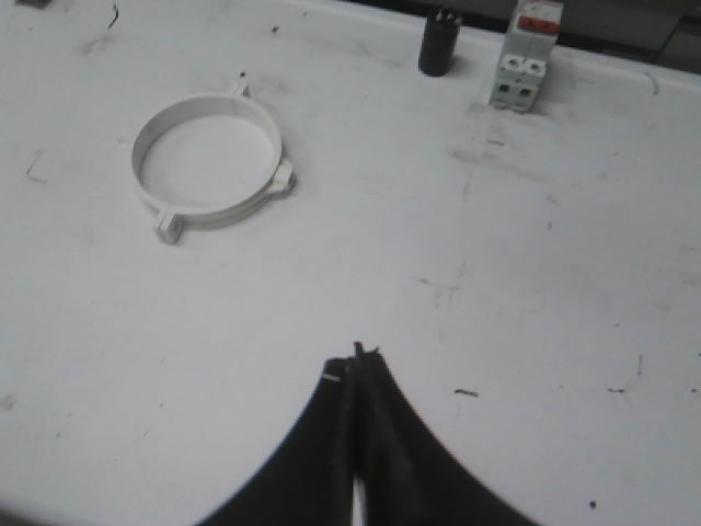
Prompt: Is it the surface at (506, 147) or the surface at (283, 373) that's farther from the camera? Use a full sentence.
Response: In terms of distance to the camera, between the surface at (506, 147) and the surface at (283, 373) the larger belongs to the surface at (506, 147).

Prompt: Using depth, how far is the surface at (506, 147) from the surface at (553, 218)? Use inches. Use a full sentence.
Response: The estimated distance from the surface at (553, 218) to the surface at (506, 147) is 3.0 in.

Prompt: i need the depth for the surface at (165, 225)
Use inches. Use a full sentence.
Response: The range from the camera to the surface at (165, 225) is 15.3 in.

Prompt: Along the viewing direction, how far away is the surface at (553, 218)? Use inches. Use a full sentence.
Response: In this image, the depth of the surface at (553, 218) is roughly 16.7 in.

